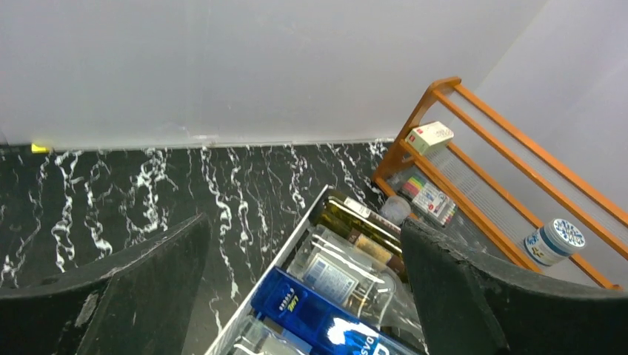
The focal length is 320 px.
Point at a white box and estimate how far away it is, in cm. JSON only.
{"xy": [431, 136], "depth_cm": 70.6}
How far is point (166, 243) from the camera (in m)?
0.105
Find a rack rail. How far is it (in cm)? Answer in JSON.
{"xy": [443, 185], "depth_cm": 67.5}
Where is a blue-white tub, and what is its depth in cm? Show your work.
Location: (552, 240)
Edge pixels: (544, 226), (564, 260)
Span in the image = √((564 − 544)² + (260 − 226)²) = 39 px
True span ≈ 6.7 cm
Distance = focal length × true span / span in the image = 320 × 6.7 / 39 = 55.0 cm
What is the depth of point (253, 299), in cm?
40.5
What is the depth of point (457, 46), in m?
0.820
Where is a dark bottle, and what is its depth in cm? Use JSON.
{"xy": [364, 223], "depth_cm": 51.2}
